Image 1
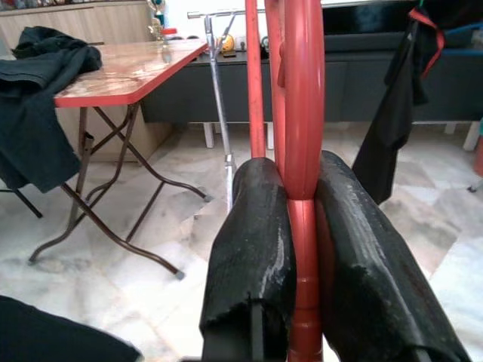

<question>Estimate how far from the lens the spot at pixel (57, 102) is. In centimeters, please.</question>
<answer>57.0 cm.</answer>
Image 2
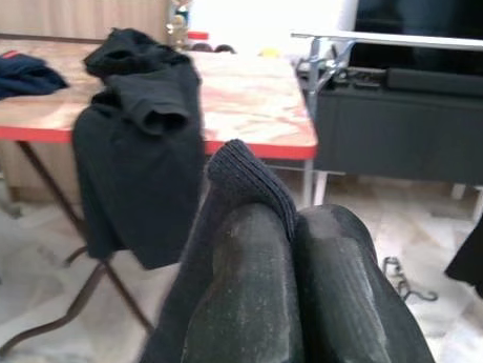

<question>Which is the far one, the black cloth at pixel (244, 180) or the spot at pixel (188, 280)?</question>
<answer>The spot at pixel (188, 280).</answer>
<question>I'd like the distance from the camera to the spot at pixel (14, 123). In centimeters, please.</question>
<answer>60.9 cm.</answer>
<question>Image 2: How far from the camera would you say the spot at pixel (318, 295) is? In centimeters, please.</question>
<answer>6.5 cm.</answer>
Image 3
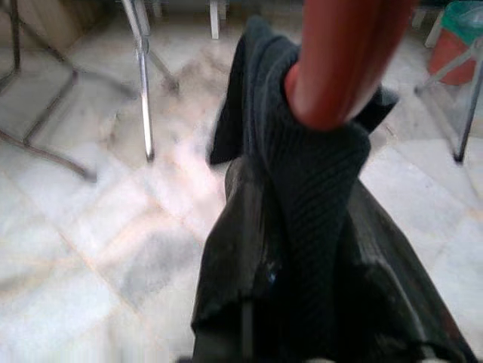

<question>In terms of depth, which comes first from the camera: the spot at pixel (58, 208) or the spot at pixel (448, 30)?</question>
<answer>The spot at pixel (58, 208).</answer>
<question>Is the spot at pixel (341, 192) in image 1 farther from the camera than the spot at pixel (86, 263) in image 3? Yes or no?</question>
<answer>No.</answer>
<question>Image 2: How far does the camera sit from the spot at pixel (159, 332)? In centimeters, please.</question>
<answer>13.0 cm.</answer>
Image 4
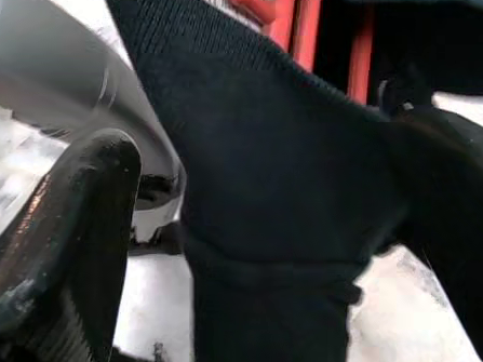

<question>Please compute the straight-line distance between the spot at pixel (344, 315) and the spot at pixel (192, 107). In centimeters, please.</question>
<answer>9.2 cm.</answer>
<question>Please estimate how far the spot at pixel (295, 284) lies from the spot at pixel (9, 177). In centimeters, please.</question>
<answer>90.8 cm.</answer>
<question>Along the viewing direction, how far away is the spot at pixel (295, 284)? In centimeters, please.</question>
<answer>14.0 cm.</answer>
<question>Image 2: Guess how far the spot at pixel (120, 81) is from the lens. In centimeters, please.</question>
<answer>60.0 cm.</answer>
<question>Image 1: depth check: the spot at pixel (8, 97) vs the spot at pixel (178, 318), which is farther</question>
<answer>The spot at pixel (178, 318).</answer>
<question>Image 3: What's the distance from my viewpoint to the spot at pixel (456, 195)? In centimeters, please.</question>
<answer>94.5 cm.</answer>
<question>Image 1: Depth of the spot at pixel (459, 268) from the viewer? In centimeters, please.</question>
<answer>101.0 cm.</answer>
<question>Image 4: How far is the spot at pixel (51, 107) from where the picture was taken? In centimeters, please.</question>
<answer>29.1 cm.</answer>
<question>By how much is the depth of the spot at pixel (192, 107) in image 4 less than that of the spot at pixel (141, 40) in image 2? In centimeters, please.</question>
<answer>65.8 cm.</answer>
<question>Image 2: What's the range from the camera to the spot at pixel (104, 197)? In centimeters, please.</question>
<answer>55.8 cm.</answer>
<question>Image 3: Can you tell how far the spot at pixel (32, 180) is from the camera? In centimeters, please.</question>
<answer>100.5 cm.</answer>
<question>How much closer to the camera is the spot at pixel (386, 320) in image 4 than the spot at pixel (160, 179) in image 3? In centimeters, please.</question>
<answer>21.2 cm.</answer>
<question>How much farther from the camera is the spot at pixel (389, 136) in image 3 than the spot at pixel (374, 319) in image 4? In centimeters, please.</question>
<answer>32.9 cm.</answer>
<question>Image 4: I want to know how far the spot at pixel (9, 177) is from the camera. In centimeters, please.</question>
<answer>89.1 cm.</answer>
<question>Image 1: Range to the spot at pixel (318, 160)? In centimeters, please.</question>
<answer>7.1 cm.</answer>
